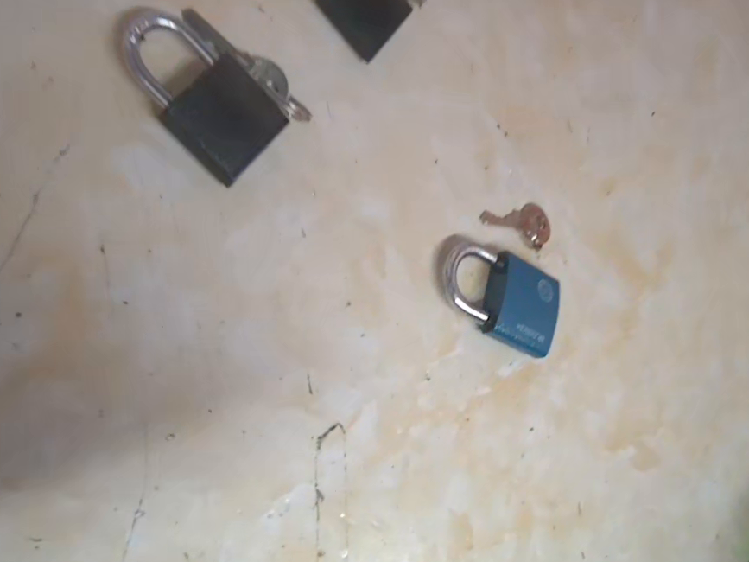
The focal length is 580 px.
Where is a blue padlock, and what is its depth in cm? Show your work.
Pixel: (515, 311)
Endpoints: (483, 330), (520, 259)
Size in the image = √((520 − 483)² + (330 − 259)²) = 80 px
Actual size ≈ 3.5 cm
Distance from the camera = focal length × actual size ÷ size in the image = 580 × 3.5 ÷ 80 = 25.4 cm
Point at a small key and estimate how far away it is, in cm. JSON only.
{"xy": [526, 218], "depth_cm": 28.7}
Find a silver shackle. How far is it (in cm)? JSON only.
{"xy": [152, 20], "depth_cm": 18.9}
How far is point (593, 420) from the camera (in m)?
0.308
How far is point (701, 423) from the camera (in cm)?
37.1
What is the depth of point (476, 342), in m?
0.264
